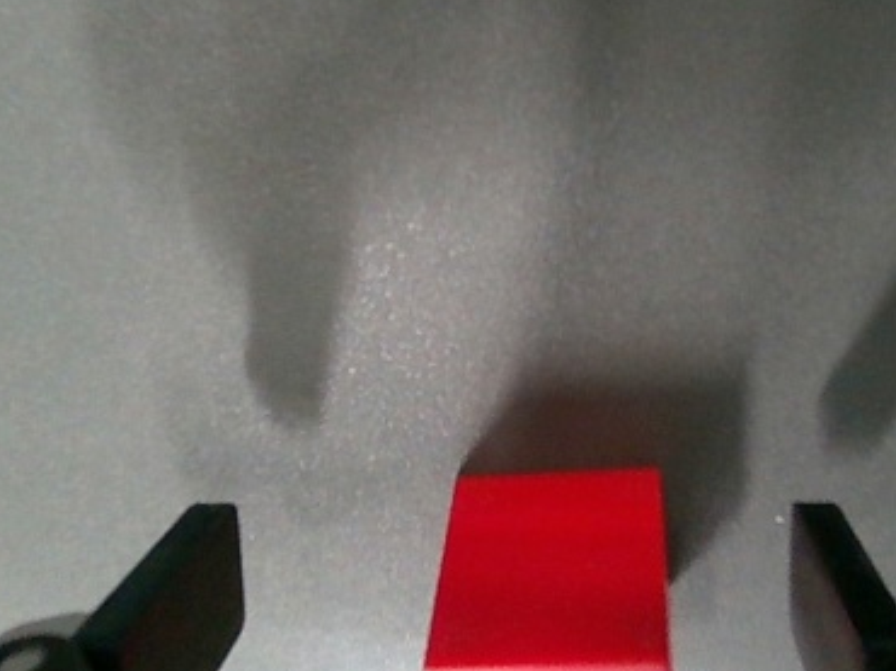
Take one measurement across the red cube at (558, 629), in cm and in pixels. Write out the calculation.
Real size ≈ 3.4 cm
Endpoints: (430, 636), (667, 624)
Size in pixels = √((667 - 430)² + (636 - 624)²) = 237 px
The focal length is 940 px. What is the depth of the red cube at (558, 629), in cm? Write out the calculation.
Distance = focal length · real size / size in pixels = 940 · 3.4 / 237 = 13.5 cm
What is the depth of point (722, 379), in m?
0.147
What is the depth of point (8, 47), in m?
0.121
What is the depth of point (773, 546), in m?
0.169
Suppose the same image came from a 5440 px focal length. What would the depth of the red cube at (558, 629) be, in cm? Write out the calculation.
Distance = focal length · real size / size in pixels = 5440 · 3.4 / 237 = 78.0 cm
